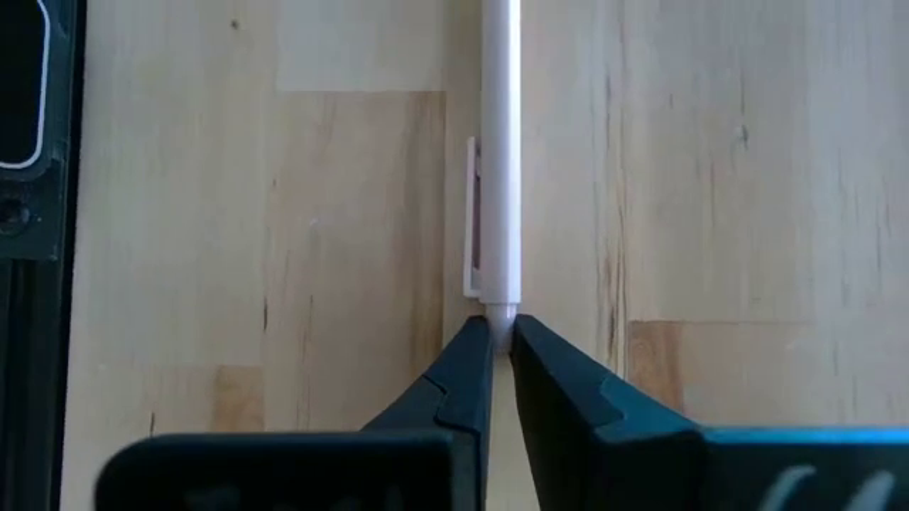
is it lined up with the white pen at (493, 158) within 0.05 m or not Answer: yes
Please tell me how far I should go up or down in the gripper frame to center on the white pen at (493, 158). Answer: up by 0.040 m
